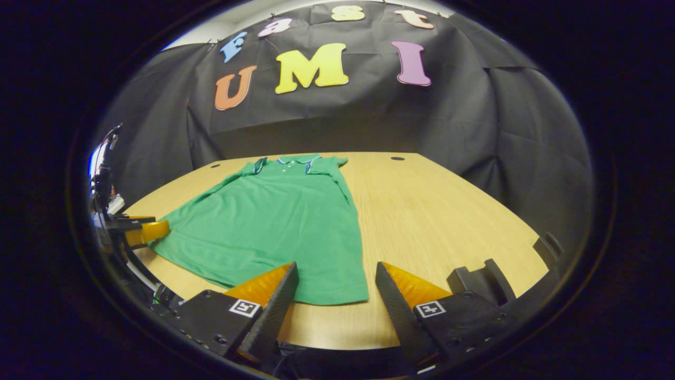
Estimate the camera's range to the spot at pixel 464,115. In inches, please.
20.6 inches
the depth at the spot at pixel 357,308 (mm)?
122 millimetres
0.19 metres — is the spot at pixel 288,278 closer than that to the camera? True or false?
True
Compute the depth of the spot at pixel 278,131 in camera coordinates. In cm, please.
72.0 centimetres
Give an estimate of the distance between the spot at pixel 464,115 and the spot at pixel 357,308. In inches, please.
34.2 inches
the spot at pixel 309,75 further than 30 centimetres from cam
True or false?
True
